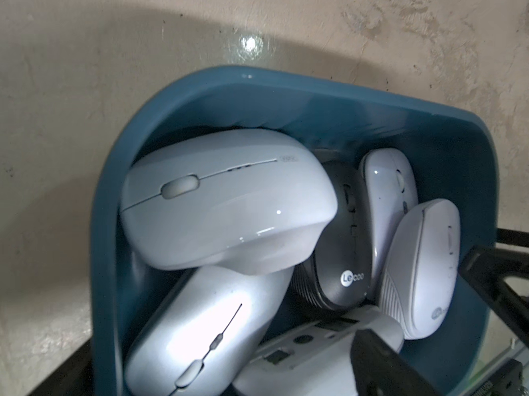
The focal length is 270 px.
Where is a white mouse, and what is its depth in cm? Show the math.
Location: (423, 255)
Edges: (405, 337), (437, 199)
Size in the image = √((437 − 405)² + (337 − 199)²) = 142 px
Real size ≈ 8.0 cm
Distance = focal length × real size / size in the image = 270 × 8.0 / 142 = 15.2 cm
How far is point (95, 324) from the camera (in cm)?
6.6
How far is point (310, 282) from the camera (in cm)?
14.1
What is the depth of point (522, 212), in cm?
37.5
